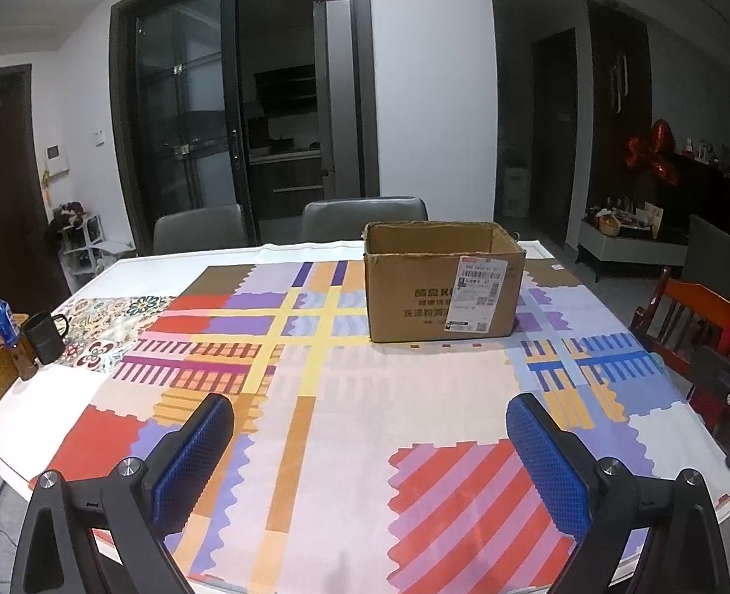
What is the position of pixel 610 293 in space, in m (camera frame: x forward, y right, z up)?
(2.016, 1.820, 0.034)

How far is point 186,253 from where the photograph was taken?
99.4 centimetres

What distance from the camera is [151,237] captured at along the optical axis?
1901mm

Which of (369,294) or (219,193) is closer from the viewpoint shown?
(369,294)

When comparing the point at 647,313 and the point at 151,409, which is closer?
the point at 151,409

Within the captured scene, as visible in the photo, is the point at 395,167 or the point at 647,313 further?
the point at 395,167

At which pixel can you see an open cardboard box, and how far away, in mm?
(442, 284), 473 mm

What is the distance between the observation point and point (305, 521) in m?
0.278

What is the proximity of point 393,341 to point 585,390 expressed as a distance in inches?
12.15

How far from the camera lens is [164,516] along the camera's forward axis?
0.058 m

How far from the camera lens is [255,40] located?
2.780 meters

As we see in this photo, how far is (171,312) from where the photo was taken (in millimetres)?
658

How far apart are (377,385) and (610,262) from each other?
260.8cm

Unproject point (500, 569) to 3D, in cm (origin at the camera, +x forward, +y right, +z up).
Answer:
(21.3, 12.2, -24.8)

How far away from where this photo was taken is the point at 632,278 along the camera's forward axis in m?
2.181

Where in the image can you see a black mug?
(46, 336)

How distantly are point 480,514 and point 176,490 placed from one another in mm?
312

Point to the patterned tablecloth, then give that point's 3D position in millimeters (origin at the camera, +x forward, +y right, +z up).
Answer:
(318, 421), at (399, -59, -155)

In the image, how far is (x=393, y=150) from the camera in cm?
151.8

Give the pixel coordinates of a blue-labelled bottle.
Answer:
[4,319]

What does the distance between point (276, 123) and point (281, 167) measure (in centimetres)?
60.9
